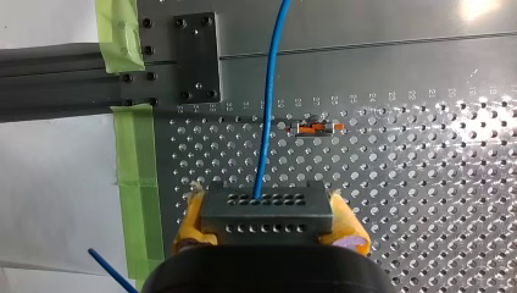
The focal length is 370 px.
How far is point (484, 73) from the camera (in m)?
0.379
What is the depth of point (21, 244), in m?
0.495
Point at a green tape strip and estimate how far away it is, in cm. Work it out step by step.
Location: (122, 51)
Edge pixels: (99, 37), (138, 33)
Size in pixels = sqrt((138 - 99)^2 + (37 - 33)^2) = 39 px
Real size: about 4.6 cm
Distance from the camera = focal length * real size / size in pixels = 370 * 4.6 / 39 = 43.6 cm
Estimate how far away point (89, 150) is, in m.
0.458
